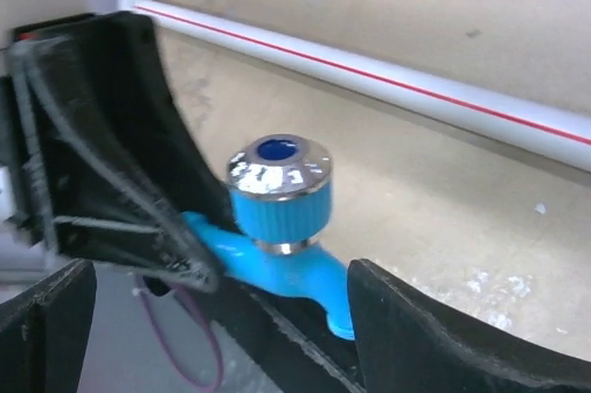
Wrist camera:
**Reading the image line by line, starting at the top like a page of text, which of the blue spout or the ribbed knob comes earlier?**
the ribbed knob

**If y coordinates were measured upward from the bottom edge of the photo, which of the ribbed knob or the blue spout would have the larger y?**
the ribbed knob

